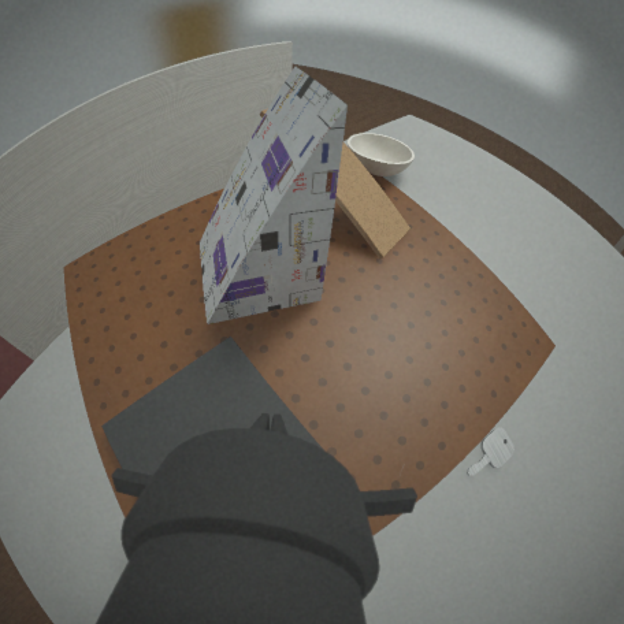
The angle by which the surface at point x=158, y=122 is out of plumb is 0°.
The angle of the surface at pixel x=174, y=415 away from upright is 90°.
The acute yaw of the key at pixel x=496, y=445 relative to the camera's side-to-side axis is 28°.
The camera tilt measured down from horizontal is 57°.
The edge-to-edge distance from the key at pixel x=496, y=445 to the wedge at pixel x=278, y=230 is 16.6 centimeters.
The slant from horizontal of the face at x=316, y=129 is 59°.
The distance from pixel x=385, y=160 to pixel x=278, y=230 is 28.0 centimeters.
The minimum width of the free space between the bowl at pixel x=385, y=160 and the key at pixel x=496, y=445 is 28.5 centimeters.
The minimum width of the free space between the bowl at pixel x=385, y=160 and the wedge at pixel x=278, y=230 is 12.0 centimeters.
